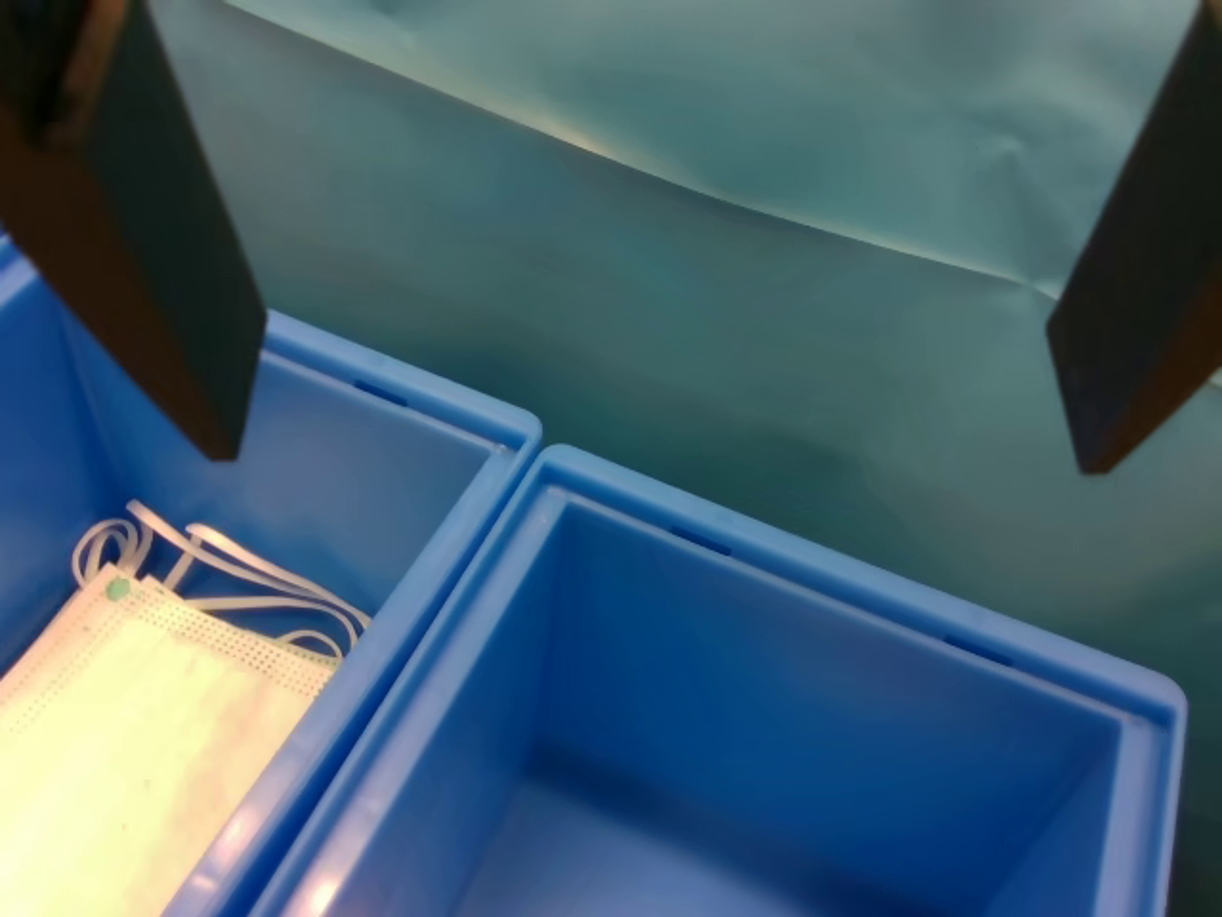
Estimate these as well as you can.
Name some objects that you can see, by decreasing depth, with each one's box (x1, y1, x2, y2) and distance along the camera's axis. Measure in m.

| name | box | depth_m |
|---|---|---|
| white face mask | [0, 506, 340, 917] | 0.338 |
| blue plastic bin | [256, 447, 1186, 917] | 0.319 |
| blue plastic bin | [0, 260, 540, 915] | 0.313 |

